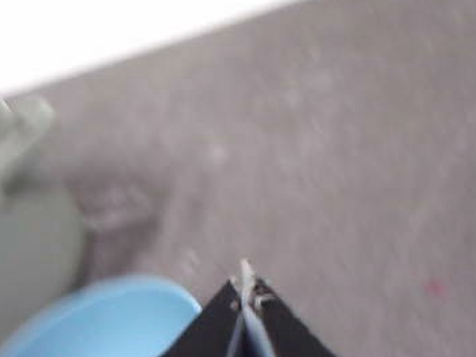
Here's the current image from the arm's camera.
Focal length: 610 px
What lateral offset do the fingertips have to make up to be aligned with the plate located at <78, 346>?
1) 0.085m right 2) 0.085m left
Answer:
2) 0.085m left
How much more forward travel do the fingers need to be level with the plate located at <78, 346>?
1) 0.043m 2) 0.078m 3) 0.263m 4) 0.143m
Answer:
4) 0.143m
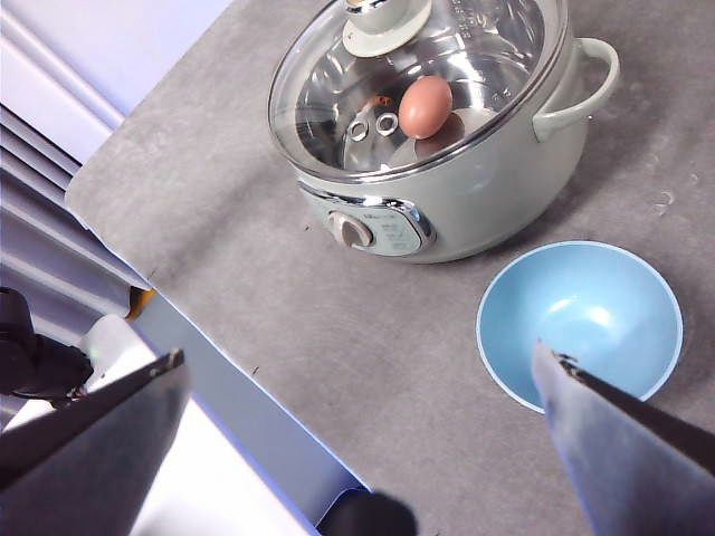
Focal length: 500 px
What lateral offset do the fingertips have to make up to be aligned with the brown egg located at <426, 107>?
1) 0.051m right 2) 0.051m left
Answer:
1) 0.051m right
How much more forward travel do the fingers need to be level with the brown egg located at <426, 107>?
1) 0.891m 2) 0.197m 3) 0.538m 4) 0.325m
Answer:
4) 0.325m
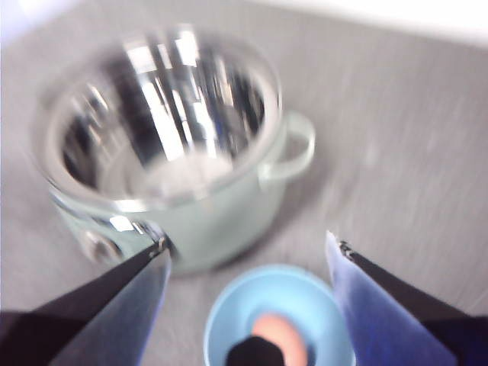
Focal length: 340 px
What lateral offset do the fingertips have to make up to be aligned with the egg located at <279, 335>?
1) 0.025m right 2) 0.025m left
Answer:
1) 0.025m right
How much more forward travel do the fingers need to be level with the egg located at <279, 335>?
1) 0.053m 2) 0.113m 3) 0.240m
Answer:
2) 0.113m
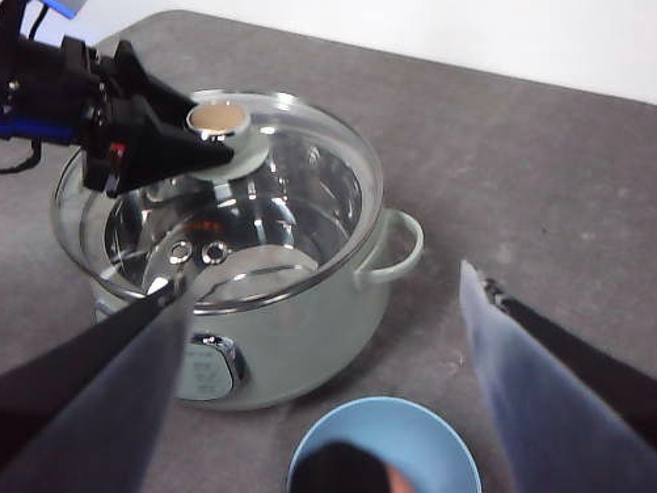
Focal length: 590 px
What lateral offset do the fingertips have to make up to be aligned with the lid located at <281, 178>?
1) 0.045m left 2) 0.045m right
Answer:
1) 0.045m left
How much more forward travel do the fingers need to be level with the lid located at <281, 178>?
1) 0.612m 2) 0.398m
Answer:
2) 0.398m
